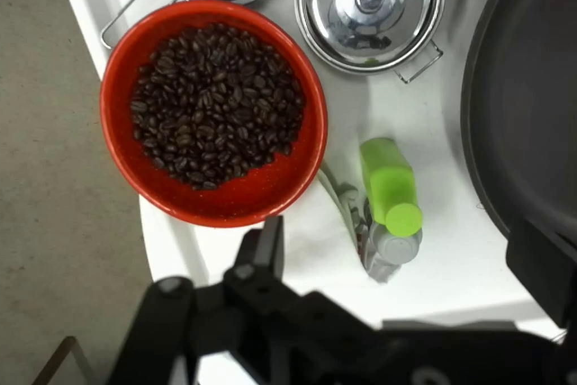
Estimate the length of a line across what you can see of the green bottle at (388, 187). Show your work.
Actual size ≈ 3.1 cm
Opposite edges: (367, 193), (414, 181)
Size in pixels = √((414 − 367)² + (193 − 181)²) = 49 px
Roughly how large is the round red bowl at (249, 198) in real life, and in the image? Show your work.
Actual size ≈ 16.3 cm
Opposite edges: (129, 30), (297, 198)
Size in pixels = √((297 − 129)² + (198 − 30)²) = 238 px
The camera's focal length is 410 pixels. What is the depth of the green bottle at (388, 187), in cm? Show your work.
Distance from the camera = focal length × actual size / size in pixels = 410 × 3.1 / 49 = 25.9 cm
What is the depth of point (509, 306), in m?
0.396
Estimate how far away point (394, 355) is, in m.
0.078
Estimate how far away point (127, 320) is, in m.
1.375
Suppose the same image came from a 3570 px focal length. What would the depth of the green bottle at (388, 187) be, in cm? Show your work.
Distance from the camera = focal length × actual size / size in pixels = 3570 × 3.1 / 49 = 225.9 cm
